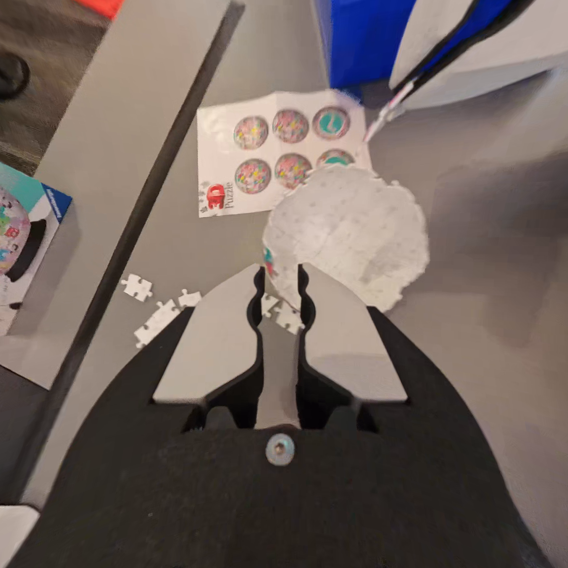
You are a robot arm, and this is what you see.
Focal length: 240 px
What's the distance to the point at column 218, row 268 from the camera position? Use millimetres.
284
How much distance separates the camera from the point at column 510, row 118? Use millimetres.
272
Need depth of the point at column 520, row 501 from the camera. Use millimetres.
228
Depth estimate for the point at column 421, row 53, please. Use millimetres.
85
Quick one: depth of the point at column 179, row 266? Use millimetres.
289
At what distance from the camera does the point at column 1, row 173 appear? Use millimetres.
242
